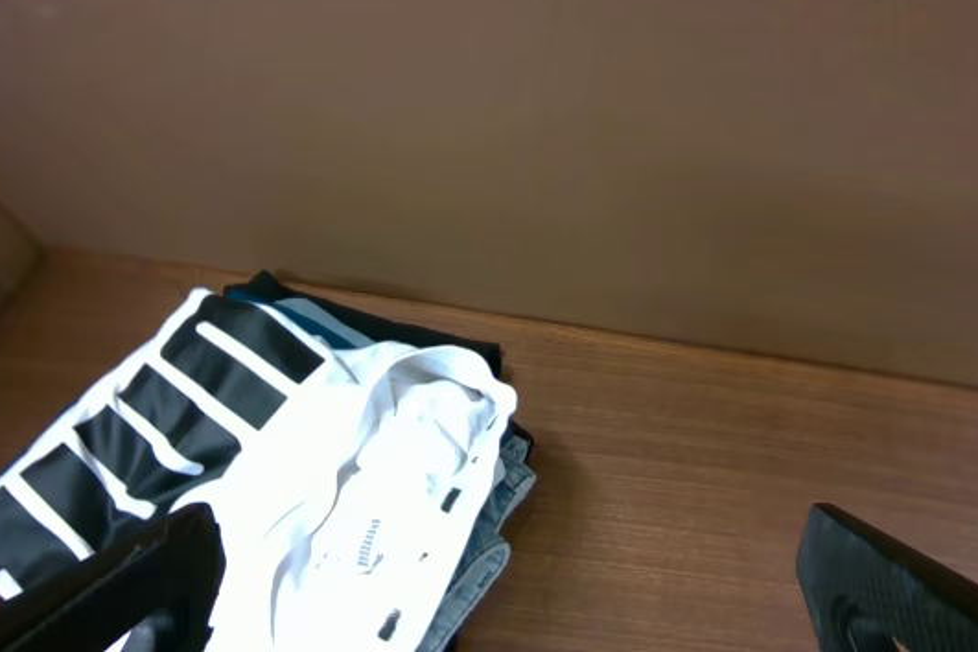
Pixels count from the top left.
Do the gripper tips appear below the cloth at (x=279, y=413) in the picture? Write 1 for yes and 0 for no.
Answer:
1
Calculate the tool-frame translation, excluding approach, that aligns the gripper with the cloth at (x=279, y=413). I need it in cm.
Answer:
left by 11.9cm, then down by 10.3cm
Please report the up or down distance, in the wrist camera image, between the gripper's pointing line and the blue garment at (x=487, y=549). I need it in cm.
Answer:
down by 18.5cm
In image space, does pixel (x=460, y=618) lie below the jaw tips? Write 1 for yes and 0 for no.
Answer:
1
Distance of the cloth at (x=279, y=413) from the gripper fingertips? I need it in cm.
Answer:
24.0cm
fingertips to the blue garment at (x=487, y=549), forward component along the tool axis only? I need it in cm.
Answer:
16.9cm
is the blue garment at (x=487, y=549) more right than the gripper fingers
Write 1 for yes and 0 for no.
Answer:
0
